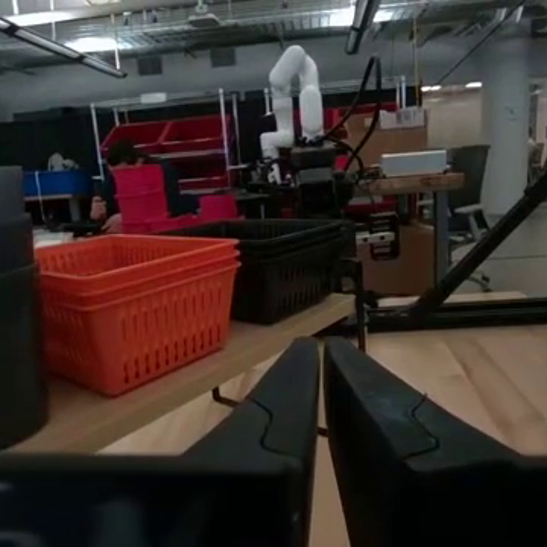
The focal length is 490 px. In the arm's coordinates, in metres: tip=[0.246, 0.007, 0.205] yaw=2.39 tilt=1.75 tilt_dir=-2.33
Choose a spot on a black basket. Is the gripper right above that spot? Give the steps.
Black basket: pixel (290, 249)
Spot straight below the gripper: below the image
Offset right in the image ~ -0.005 m
Offset up in the image ~ 0.259 m
Image right, in the arm's axes = (cos(yaw), sin(yaw)) = (cos(2.39), sin(2.39)) = (-0.731, 0.683)
Image up, in the arm's axes = (-sin(yaw), cos(yaw)) = (-0.683, -0.731)
Move = offset right * image right + offset up * image up = -0.005 * (-0.731, 0.683) + 0.259 * (-0.683, -0.731) = (-0.173, -0.193) m
Goal = tip + move = (0.246, 0.007) + (-0.173, -0.193) = (0.073, -0.186) m
Length of the move = sqrt((-0.173)**2 + (-0.193)**2) = 0.259 m
Lined up (within 0.02 m)? 0.259 >= 0.02, so no
